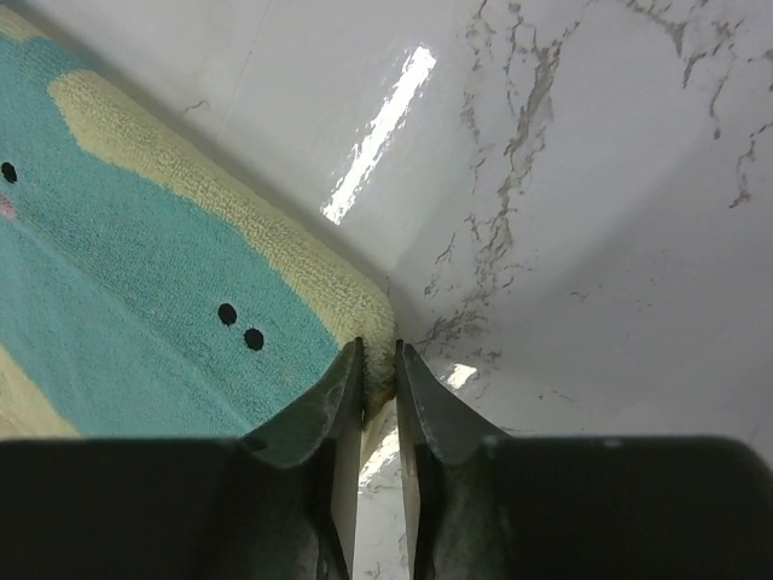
1. How far across, left or right, is the towel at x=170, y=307 from the jaws in cm?
8.0 centimeters to the left
2. Would the towel remain out ahead of the end effector after it moves 5 centimeters forward? True or false?
false
